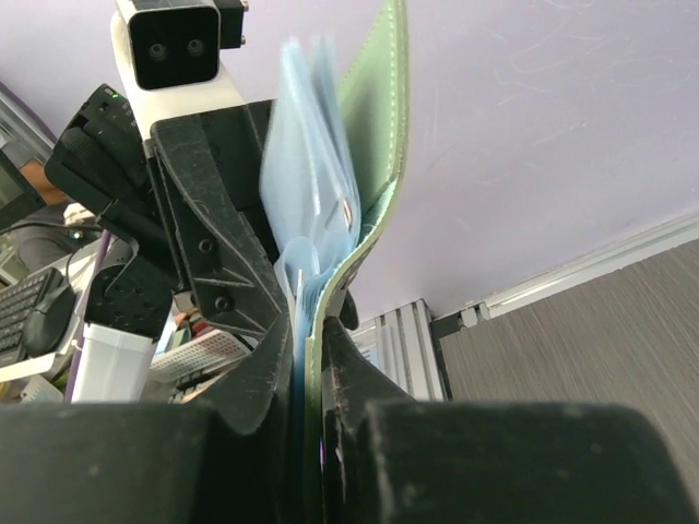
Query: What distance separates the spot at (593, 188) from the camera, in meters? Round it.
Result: It's roughly 0.68 meters from the lens.
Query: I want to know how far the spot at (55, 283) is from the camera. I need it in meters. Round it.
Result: Roughly 0.62 meters.
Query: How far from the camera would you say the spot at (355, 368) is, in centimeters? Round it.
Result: 10 centimeters, roughly.
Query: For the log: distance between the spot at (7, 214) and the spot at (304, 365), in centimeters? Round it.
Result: Best guess: 62 centimeters.
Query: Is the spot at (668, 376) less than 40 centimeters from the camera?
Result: No
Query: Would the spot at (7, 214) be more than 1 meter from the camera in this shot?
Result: No
